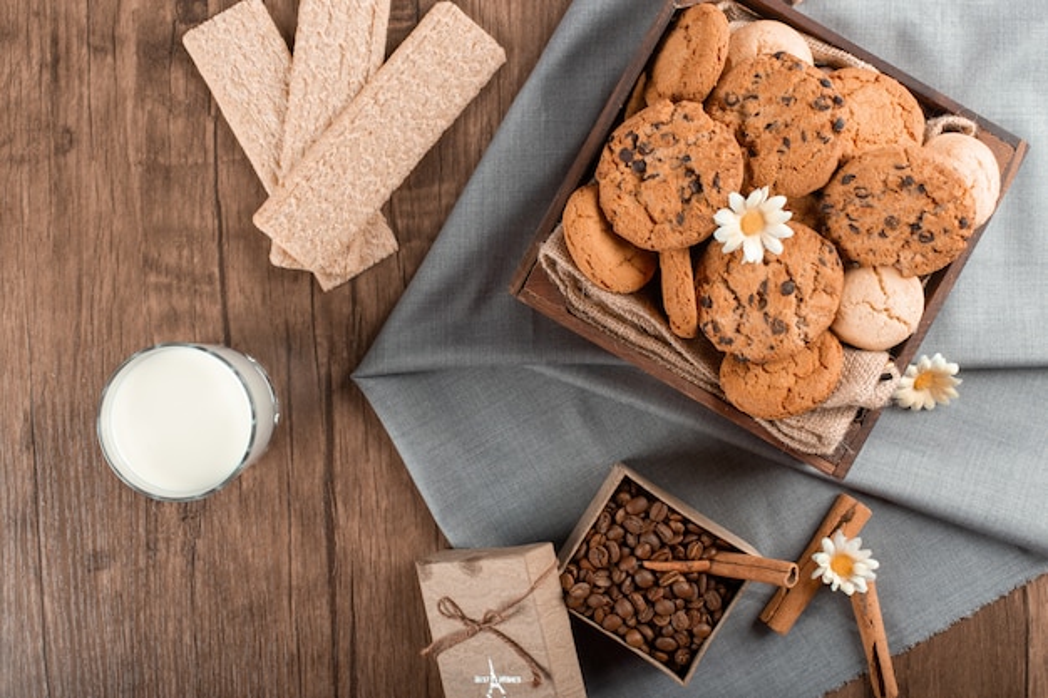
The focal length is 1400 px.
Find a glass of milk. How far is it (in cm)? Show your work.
Pixel: (186, 419)
Opposite edges: (101, 444), (273, 392)
Size in the image = sqrt((273 - 101)^2 + (444 - 392)^2) = 180 px
Real size: about 8.9 cm
Distance = focal length * real size / size in the image = 1400 * 8.9 / 180 = 69.2 cm
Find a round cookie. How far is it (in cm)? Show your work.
Pixel: (899, 210)
Opposite edges: (822, 200), (973, 221)
Size in the image = sqrt((973 - 822)^2 + (221 - 200)^2) = 152 px
Real size: about 6.4 cm
Distance = focal length * real size / size in the image = 1400 * 6.4 / 152 = 58.9 cm
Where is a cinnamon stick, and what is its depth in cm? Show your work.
Pixel: (734, 568)
Opposite edges: (643, 563), (797, 573)
Size in the image = sqrt((797 - 643)^2 + (573 - 563)^2) = 154 px
Real size: about 7.4 cm
Distance = focal length * real size / size in the image = 1400 * 7.4 / 154 = 67.3 cm
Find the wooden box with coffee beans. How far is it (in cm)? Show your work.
Pixel: (645, 590)
Opposite edges: (598, 491), (702, 655)
Size in the image = sqrt((702 - 598)^2 + (655 - 491)^2) = 194 px
Real size: about 9.6 cm
Distance = focal length * real size / size in the image = 1400 * 9.6 / 194 = 69.3 cm
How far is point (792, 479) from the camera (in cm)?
72.8
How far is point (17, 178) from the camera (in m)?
0.730
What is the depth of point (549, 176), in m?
0.717
